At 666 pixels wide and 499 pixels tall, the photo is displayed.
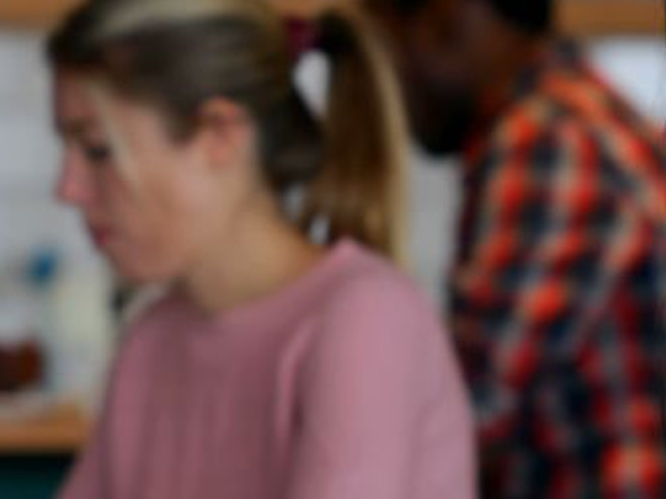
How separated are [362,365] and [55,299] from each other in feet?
9.09

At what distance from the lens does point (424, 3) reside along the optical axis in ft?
13.5

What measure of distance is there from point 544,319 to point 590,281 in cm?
8

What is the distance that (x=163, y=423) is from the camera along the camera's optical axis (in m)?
2.87

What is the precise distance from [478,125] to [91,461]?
1.30m

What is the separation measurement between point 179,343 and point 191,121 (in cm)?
25

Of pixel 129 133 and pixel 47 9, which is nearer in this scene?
pixel 129 133

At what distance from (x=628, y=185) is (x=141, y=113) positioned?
1132mm

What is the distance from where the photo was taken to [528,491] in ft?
12.5

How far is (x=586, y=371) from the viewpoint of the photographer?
3770 mm

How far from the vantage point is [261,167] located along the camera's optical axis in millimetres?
2868

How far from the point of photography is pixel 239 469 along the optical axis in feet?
9.03

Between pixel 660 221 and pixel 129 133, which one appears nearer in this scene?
pixel 129 133

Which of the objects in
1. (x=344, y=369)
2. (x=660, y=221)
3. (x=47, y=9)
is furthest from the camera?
(x=47, y=9)

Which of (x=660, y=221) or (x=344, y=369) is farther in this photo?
(x=660, y=221)

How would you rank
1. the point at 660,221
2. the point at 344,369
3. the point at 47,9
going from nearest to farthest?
the point at 344,369
the point at 660,221
the point at 47,9

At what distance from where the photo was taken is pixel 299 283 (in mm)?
2778

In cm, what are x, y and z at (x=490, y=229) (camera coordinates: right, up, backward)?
(22, 3, -376)

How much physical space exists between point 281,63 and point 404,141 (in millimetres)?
195

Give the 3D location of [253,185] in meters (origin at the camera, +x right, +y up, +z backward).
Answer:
(-0.09, 0.07, -2.86)

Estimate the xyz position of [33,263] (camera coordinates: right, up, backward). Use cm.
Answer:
(-61, -3, -539)

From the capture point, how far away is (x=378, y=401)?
103 inches

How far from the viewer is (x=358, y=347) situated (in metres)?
2.63
